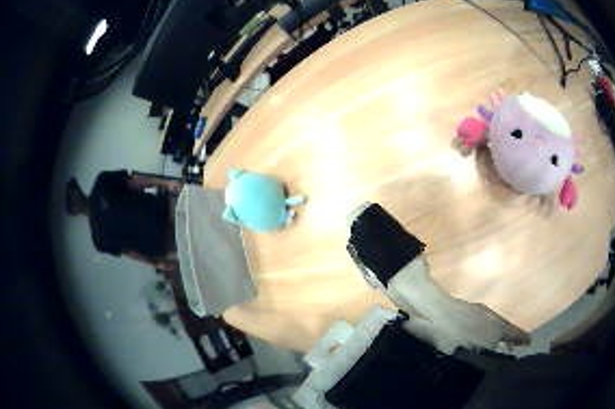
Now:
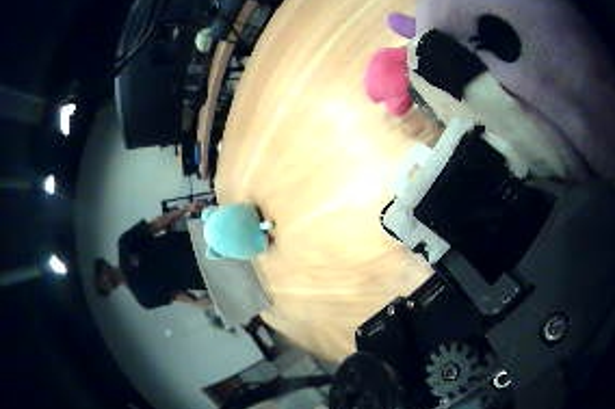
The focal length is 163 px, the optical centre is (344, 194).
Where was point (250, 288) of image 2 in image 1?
[238, 271]
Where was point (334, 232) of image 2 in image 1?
[383, 202]
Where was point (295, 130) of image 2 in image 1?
[361, 126]
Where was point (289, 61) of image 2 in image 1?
[361, 77]
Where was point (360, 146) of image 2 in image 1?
[417, 146]
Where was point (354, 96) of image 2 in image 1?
[417, 117]
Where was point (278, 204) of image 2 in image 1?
[319, 181]
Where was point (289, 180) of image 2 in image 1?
[342, 161]
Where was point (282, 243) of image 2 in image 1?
[309, 219]
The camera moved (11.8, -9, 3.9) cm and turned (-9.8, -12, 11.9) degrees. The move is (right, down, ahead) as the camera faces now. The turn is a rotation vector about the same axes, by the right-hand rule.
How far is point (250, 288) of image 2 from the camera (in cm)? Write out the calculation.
In image 1: (238, 271)
Lens distortion: too large to triangulate
Depth ≈ 39.4 cm
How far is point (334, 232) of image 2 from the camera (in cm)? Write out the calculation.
In image 1: (383, 202)
Lens distortion: small
Without the rotation = (383, 202) rotated by (9.8, 12, -11.9) degrees = (420, 161)
Parallax in x = 420 - 334 = 86 px
Pixels from centre = 420 - 344 = 76 px
Depth = (focal length * move right - pixels from centre * move ahead) / parallax = (163 * 11.8 - 76 * 3.9) / 86 = (1923.4 - 296.4) / 86 = 1627 / 86 = 18.9 cm
